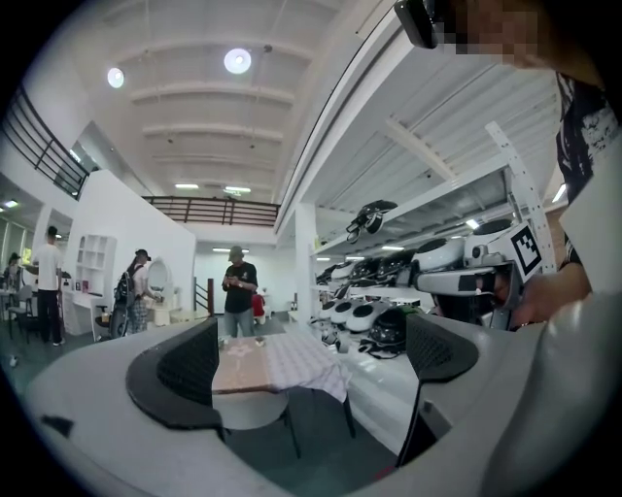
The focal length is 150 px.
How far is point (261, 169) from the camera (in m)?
5.91
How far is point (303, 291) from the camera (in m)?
1.92
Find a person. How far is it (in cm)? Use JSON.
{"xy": [236, 289], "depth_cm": 170.1}
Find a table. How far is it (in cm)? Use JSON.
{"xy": [282, 357], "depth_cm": 80.5}
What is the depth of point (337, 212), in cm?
294.9
